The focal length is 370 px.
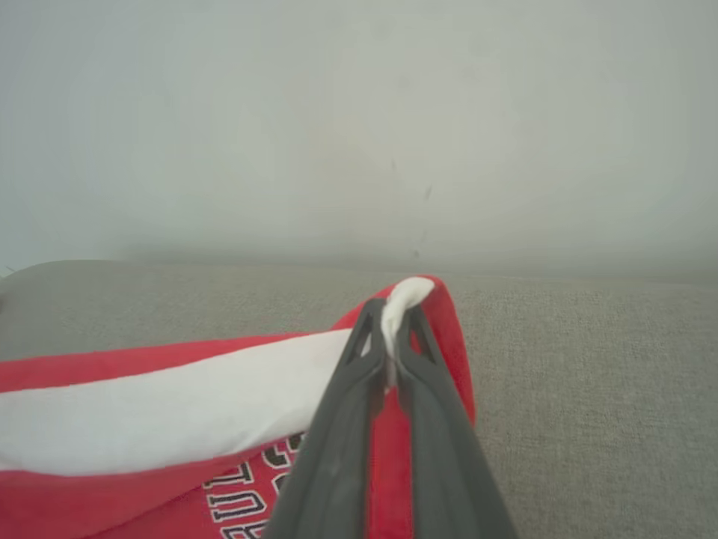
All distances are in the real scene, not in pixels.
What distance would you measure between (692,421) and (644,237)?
0.226m

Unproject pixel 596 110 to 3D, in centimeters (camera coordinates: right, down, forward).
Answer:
(18.6, -12.6, 27.2)

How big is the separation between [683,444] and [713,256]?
0.852ft

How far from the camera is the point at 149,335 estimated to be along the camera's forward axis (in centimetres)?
32.5

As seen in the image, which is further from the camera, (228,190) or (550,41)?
(228,190)

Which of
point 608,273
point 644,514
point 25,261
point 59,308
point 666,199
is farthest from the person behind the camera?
point 25,261

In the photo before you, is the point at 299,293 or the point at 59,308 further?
the point at 59,308

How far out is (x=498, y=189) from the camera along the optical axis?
34.7 cm

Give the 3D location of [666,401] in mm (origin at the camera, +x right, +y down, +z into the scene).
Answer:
(160, 68, 164)

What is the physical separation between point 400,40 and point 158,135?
310mm

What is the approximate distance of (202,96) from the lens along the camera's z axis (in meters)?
0.402

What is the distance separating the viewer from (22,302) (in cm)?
44.1

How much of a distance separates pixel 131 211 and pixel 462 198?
488mm

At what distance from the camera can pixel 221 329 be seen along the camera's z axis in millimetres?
306

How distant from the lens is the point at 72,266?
481 mm

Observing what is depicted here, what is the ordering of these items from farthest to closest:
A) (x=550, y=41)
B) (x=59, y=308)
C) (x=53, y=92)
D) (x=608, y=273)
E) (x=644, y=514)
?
(x=53, y=92), (x=59, y=308), (x=608, y=273), (x=550, y=41), (x=644, y=514)

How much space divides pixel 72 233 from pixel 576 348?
0.797 m

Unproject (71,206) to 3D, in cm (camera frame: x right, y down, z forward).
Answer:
(-45.0, -9.7, 63.0)

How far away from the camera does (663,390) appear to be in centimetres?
16.8

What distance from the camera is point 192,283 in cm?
37.3

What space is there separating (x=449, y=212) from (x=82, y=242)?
2.174 feet

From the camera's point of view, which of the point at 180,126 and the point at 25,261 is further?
the point at 25,261

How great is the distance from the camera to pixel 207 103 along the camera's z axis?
0.406m
